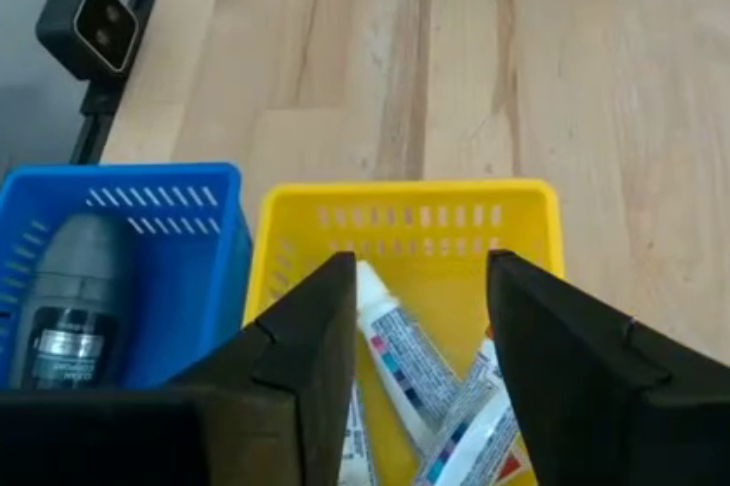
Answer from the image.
<question>In the frame, are the jaws right or left of the blue basket at 177,199?</question>
<answer>Right</answer>
<question>So in this shot, is the yellow basket at 422,227 right or left of the blue basket at 177,199?</question>
<answer>Right</answer>
<question>is the white tube at 357,460 farther than 300 millimeters from the gripper fingertips, measured straight-line? Write 1 for yes and 0 for no.</question>
<answer>0</answer>
<question>With respect to the image's vertical axis, is the white tube at 357,460 displaced down or up from the yellow basket at 422,227?</question>
<answer>Down</answer>
<question>With respect to the picture, does the blue basket at 177,199 head down or up to reach the white tube at 357,460?</question>
<answer>Down</answer>
